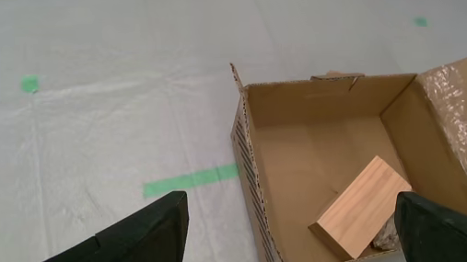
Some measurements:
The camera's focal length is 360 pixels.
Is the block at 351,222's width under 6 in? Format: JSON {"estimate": true}
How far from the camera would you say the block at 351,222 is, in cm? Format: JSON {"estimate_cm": 42}
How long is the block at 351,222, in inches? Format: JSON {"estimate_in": 5}
